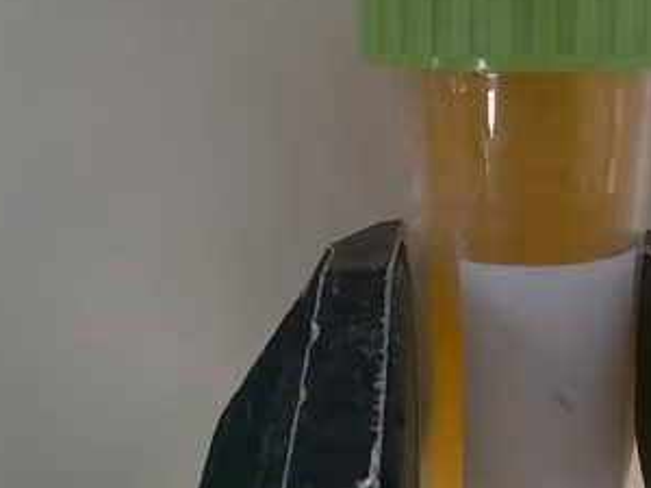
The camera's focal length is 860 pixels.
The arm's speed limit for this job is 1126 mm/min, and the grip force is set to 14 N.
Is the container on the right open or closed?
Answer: Closed
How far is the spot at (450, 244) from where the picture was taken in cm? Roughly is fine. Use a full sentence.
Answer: The range from the camera to the spot at (450, 244) is 8 cm.
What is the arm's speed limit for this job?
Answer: The arm's speed limit is 1126 mm/min.
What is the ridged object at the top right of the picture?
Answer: A green screw cap
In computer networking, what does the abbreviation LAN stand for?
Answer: Local area network
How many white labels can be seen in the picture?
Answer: There is one white label.
